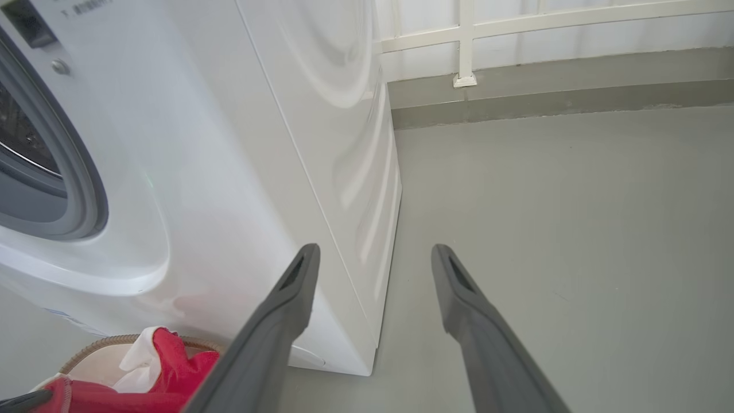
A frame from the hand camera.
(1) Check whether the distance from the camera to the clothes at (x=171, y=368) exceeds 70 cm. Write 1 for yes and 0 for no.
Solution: 0
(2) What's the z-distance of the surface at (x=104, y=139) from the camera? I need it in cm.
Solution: 19.2 cm
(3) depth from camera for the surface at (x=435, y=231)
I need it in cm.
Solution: 63.6 cm
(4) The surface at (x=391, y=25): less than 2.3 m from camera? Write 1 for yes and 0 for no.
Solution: 1
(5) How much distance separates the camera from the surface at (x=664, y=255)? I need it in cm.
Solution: 48.2 cm
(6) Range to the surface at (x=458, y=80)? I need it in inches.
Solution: 40.1 in
